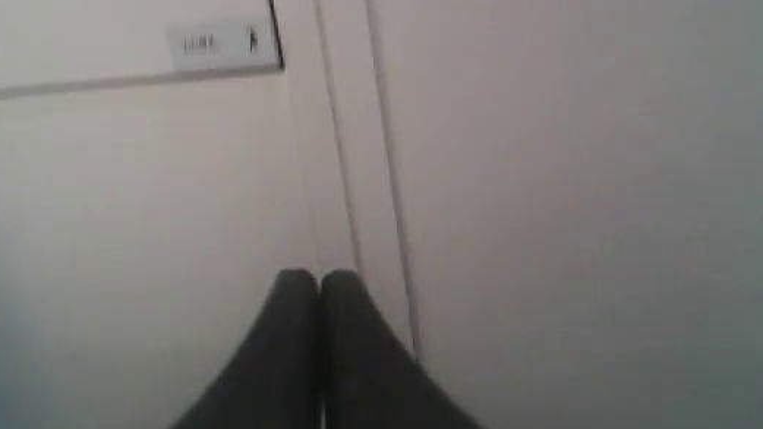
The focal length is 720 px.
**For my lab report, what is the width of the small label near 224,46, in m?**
It's about 0.059 m across.

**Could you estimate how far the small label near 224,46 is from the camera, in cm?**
Depth: 84.8 cm.

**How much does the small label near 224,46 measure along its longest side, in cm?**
About 12.9 cm, I think.

